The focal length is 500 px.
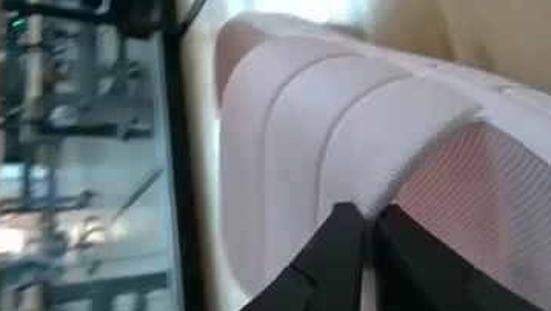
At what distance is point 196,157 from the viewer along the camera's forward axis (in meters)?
0.43

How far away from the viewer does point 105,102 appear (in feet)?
11.60

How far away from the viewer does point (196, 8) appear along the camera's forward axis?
0.44m

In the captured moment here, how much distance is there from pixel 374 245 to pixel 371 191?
0.041ft

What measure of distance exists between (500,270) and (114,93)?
364.7cm

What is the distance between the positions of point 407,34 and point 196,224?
274 mm

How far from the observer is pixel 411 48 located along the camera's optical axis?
7.62 inches

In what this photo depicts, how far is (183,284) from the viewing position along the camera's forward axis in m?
0.40

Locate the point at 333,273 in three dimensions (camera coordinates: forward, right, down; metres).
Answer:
(0.073, 0.009, 0.017)

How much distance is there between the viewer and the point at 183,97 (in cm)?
45.8

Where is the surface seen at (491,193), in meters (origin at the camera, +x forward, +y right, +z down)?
(0.116, 0.052, 0.009)

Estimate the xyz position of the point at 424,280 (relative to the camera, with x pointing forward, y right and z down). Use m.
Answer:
(0.069, 0.021, 0.018)

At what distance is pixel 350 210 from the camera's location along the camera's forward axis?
10.0cm

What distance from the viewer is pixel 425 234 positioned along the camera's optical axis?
3.40 inches

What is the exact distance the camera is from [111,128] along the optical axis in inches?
139.46

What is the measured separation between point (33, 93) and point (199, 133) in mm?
3358
